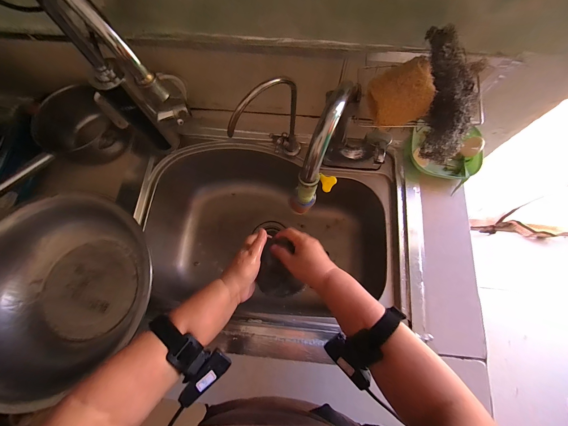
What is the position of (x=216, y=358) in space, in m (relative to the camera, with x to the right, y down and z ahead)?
(-0.090, 0.195, 0.334)

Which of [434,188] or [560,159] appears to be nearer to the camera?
[434,188]

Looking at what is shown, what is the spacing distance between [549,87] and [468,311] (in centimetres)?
45.9

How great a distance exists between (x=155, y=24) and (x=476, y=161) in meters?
0.677

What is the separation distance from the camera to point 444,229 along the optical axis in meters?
0.501

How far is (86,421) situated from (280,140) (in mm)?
482

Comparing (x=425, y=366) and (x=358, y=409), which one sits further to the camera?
(x=358, y=409)

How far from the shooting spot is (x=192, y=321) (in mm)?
321

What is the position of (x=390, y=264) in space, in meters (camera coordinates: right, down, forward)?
(0.212, 0.102, 0.500)

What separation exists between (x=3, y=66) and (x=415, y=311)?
3.642 feet

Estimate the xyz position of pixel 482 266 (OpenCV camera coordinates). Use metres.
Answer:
(1.120, 0.300, 1.407)

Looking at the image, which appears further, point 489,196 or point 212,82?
point 489,196

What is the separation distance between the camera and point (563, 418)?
3.468 feet

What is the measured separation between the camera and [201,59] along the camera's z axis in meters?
0.505

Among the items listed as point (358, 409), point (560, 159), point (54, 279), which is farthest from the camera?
point (560, 159)

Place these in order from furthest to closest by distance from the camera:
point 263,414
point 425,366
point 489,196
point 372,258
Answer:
point 489,196, point 372,258, point 263,414, point 425,366

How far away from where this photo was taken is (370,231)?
26.42 inches

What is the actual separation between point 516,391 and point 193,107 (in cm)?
171.7

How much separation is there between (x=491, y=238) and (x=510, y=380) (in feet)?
2.214

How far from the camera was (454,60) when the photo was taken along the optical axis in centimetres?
32.3

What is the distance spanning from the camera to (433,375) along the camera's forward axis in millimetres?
261

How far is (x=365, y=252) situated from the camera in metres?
0.660

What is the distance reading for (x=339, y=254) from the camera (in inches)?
27.28
